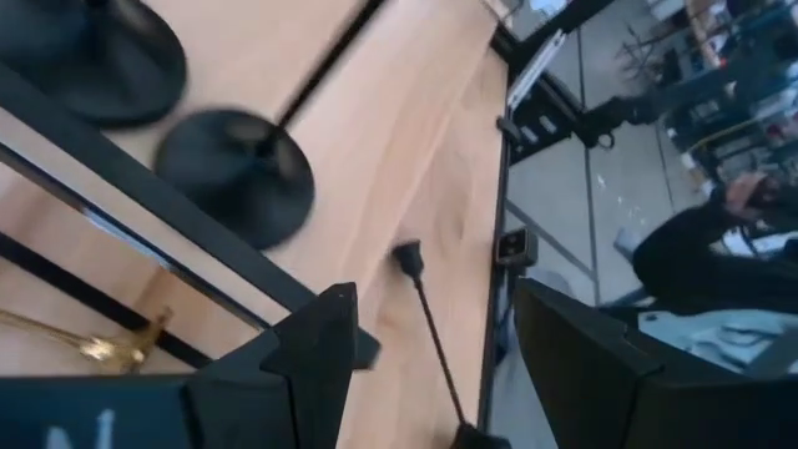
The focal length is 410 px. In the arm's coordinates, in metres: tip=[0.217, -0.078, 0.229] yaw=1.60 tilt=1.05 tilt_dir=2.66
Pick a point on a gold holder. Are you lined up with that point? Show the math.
Gold holder: pixel (120, 353)
Going straight down, the gripper lands at: (188, 390)
Gap right in the image ≈ -0.048 m
Gap up in the image ≈ 0.012 m
Image right, in the arm's axes = (cos(yaw), sin(yaw)) = (cos(1.60), sin(1.60)) = (-0.029, 1.000)
Image up, in the arm's axes = (-sin(yaw), cos(yaw)) = (-1.000, -0.029)
Move = gap right × image right + gap up × image up = -0.048 × (-0.029, 1.000) + 0.012 × (-1.000, -0.029) = (-0.011, -0.048) m
Target = tip + move = (0.217, -0.078) + (-0.011, -0.048) = (0.206, -0.126) m
Distance to move = √((-0.011)² + (-0.048)²) = 0.049 m
Lined up (within 0.02 m)? 0.049 ≥ 0.02, so no
